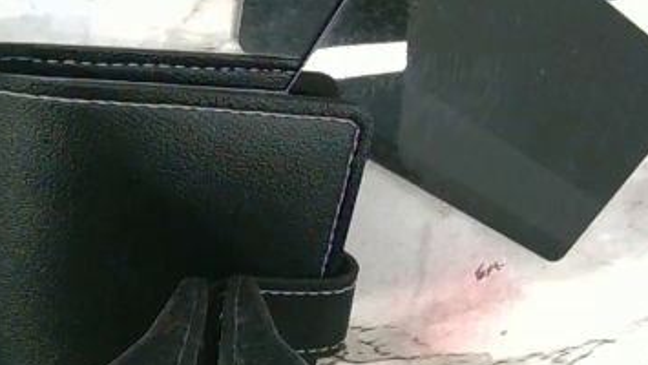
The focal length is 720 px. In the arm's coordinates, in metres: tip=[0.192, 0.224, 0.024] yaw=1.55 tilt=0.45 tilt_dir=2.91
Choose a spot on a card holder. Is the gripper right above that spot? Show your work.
Card holder: at (125, 172)
Spot straight below the gripper: (214, 257)
Error right in the image ≈ -0.018 m
Error up in the image ≈ 0.029 m
Image right, in the arm's axes = (cos(yaw), sin(yaw)) = (cos(1.55), sin(1.55)) = (0.021, 1.000)
Image up, in the arm's axes = (-sin(yaw), cos(yaw)) = (-1.000, 0.021)
Move = error right × image right + error up × image up = -0.018 × (0.021, 1.000) + 0.029 × (-1.000, 0.021) = (-0.029, -0.017) m
Goal = tip + move = (0.192, 0.224) + (-0.029, -0.017) = (0.163, 0.207) m
Length of the move = √((-0.029)² + (-0.017)²) = 0.034 m
Lined up (within 0.02 m)? 0.034 ≥ 0.02, so no
